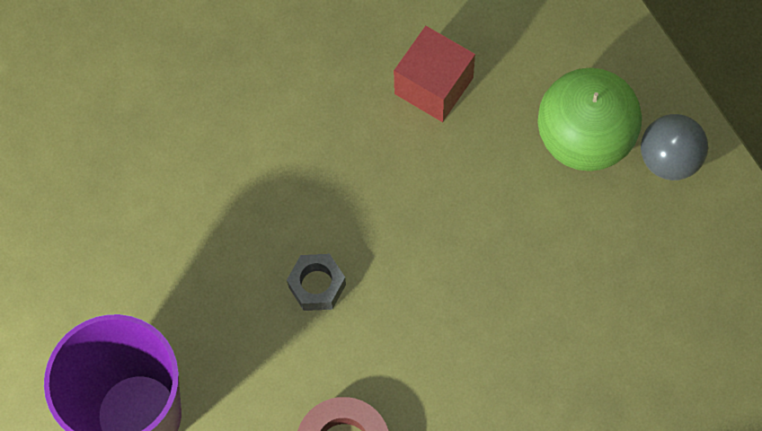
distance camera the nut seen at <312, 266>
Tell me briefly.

That's 1030 millimetres.

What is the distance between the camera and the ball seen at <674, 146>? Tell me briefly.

1021 millimetres.

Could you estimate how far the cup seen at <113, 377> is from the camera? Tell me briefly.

Close to 1006 millimetres.

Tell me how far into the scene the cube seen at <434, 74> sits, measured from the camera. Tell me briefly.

It's about 1044 millimetres away.

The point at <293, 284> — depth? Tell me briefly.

That's 1021 millimetres.

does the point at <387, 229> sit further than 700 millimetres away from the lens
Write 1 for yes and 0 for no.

1

